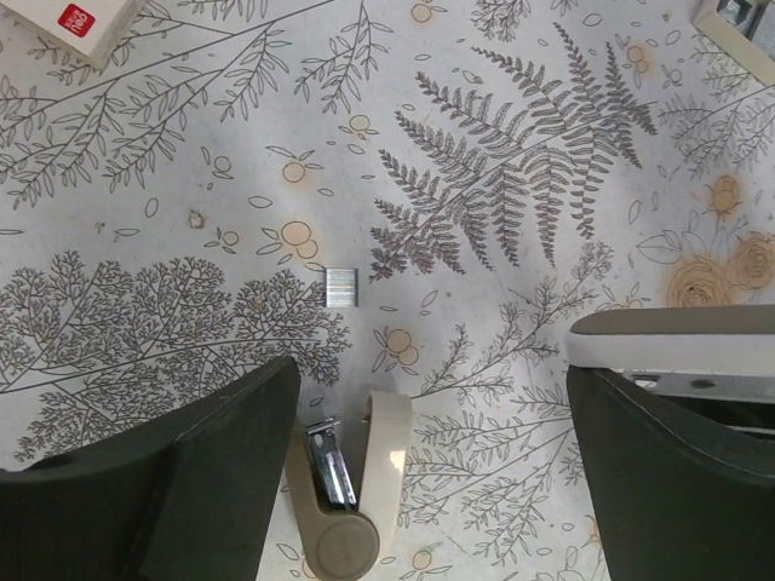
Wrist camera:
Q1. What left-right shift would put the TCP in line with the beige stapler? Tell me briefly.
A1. I'd say 33 millimeters to the left.

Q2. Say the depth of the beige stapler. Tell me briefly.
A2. About 185 millimeters.

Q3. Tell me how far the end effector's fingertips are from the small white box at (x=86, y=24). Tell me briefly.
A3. Around 162 millimeters, I'd say.

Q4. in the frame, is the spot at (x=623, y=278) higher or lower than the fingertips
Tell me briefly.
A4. The spot at (x=623, y=278) is higher in the frame.

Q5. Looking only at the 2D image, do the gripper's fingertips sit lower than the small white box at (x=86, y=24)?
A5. Yes.

